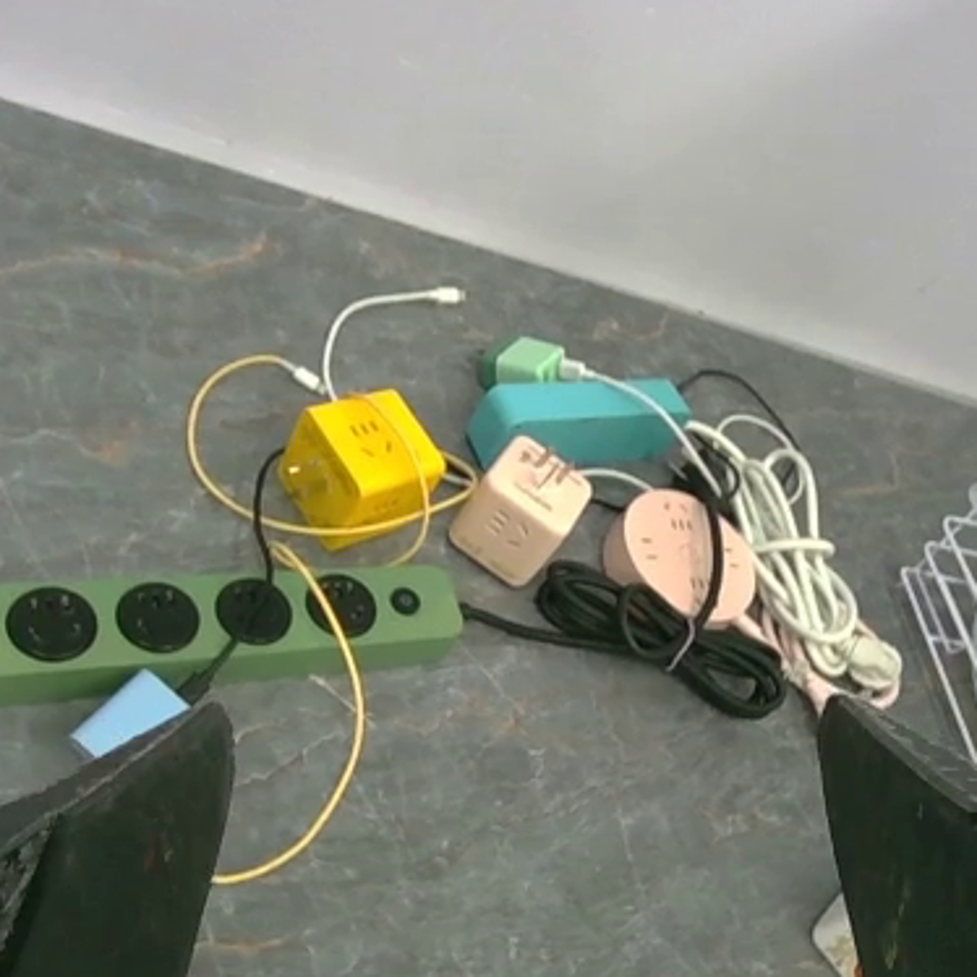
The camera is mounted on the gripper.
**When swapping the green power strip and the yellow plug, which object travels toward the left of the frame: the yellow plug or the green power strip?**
The yellow plug.

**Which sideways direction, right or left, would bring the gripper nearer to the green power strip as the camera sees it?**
Left.

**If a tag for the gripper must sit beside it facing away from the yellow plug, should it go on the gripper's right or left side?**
Right.

